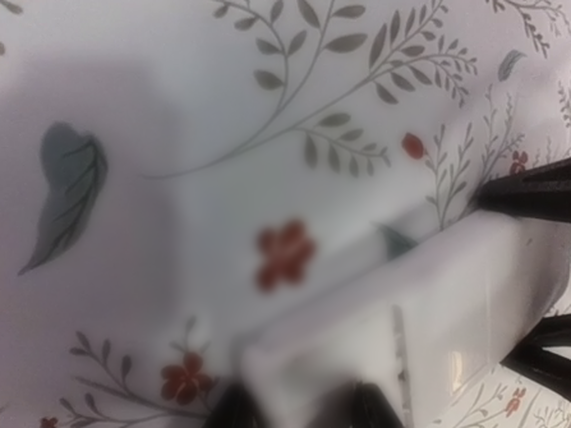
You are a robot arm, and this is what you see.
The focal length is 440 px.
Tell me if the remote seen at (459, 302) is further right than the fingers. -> Yes
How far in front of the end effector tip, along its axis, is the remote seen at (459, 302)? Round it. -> 2 cm
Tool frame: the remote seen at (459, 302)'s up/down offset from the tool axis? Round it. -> Up 1 cm
